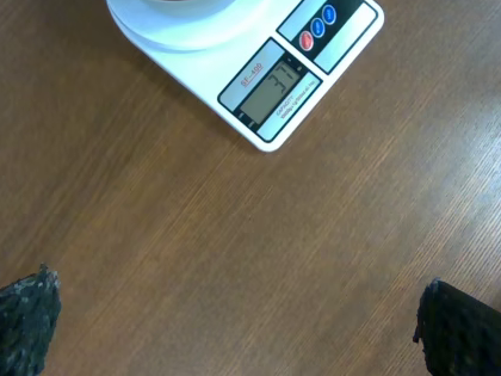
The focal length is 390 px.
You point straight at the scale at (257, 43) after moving 0.9 cm right and 2.1 cm up.
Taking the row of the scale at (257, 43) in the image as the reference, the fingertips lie below it.
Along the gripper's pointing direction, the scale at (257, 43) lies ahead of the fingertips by 25.0 cm.
